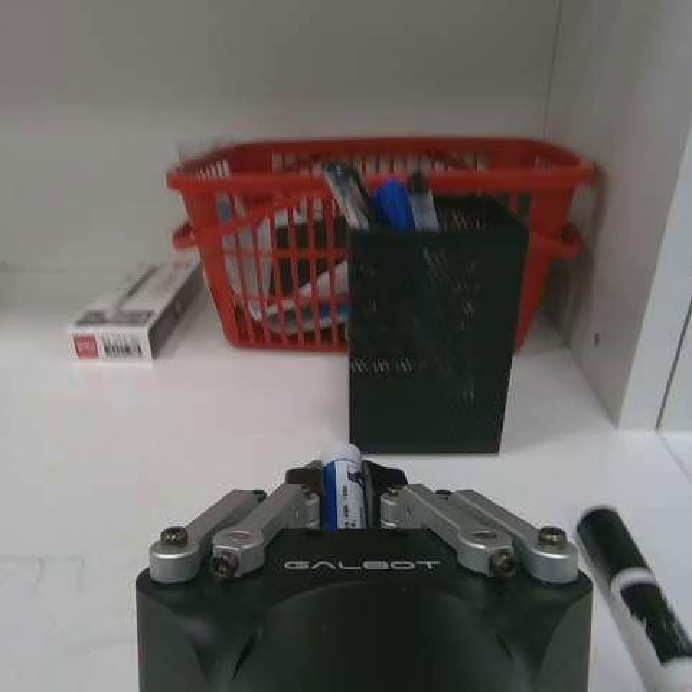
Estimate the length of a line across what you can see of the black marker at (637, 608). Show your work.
Physical span ≈ 1.8 cm
Endpoints: (616, 620), (664, 594)
Apparent span = √((664 − 616)² + (620 − 594)²) = 55 px
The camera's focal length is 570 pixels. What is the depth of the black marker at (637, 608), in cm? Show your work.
Depth = focal length × physical span / apparent span = 570 × 1.8 / 55 = 18.7 cm
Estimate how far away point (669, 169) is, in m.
0.235
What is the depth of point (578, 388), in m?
0.318
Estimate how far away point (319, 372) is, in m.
0.346
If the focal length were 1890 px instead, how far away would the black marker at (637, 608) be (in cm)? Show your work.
Depth = focal length × physical span / apparent span = 1890 × 1.8 / 55 = 61.9 cm
